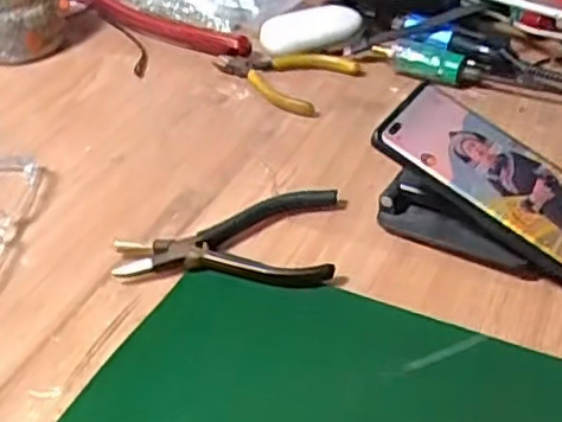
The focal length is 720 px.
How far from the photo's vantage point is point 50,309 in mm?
455

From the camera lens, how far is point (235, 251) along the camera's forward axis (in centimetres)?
47.2

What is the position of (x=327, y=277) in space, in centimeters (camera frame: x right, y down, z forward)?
(2.9, 4.1, 43.8)

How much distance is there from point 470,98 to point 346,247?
206 mm

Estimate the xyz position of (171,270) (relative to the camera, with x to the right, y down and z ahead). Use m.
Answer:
(-0.067, 0.037, 0.456)

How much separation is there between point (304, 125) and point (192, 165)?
0.310 feet

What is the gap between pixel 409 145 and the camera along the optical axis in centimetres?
42.4

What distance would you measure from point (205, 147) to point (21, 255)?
5.86 inches

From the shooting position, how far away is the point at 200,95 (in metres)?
0.616

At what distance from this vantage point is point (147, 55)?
672mm

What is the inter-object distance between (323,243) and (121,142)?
203mm

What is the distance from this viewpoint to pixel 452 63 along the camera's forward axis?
580mm

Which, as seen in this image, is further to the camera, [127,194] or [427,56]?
[427,56]

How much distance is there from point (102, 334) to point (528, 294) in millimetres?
254

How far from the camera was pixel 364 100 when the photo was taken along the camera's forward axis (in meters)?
0.578

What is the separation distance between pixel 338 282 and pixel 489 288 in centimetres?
9.1

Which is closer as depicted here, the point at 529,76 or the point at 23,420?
the point at 23,420

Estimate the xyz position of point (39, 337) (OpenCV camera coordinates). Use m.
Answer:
(-0.139, 0.073, 0.437)

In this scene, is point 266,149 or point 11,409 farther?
point 266,149

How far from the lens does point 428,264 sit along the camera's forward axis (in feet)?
1.445

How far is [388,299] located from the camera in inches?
16.81

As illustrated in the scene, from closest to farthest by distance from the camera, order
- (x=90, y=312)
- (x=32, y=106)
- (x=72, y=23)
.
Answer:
(x=90, y=312)
(x=32, y=106)
(x=72, y=23)

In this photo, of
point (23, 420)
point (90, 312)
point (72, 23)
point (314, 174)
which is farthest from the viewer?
point (72, 23)
